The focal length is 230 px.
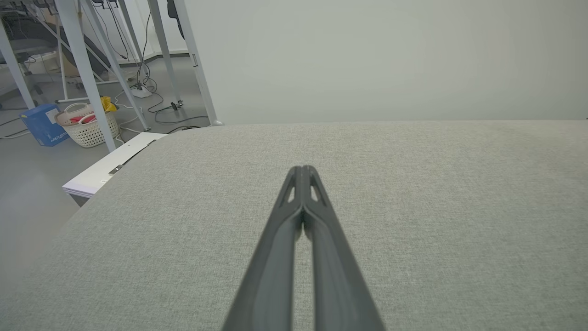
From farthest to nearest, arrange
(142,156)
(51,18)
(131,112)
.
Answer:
(51,18) > (131,112) > (142,156)

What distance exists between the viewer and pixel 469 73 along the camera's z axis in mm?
576

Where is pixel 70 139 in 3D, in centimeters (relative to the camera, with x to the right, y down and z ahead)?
(-139.9, -10.7, 134.2)

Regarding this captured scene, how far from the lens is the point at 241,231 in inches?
10.00

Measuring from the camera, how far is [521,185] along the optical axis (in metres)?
0.275

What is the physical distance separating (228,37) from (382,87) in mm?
447

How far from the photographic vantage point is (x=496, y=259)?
0.205 m

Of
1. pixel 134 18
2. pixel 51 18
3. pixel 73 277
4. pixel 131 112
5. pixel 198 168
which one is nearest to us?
pixel 73 277

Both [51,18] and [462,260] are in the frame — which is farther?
[51,18]

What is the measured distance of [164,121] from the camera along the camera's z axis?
55.56 inches

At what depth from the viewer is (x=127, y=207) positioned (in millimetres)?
304

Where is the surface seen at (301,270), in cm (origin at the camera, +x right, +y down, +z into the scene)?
(0.7, 11.0, 21.4)

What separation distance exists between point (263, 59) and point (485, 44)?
56.7 centimetres

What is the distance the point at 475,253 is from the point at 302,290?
0.174m

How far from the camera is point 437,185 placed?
0.934 ft

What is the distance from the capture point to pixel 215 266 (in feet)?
0.738

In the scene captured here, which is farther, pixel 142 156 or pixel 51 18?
pixel 51 18

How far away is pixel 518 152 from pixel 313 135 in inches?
12.81

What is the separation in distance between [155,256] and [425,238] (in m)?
0.288

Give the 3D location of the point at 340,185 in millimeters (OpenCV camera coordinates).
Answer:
(62, 39, 296)

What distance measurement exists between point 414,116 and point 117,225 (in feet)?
2.416

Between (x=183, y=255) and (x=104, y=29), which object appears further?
(x=104, y=29)

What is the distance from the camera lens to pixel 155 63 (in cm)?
262.6
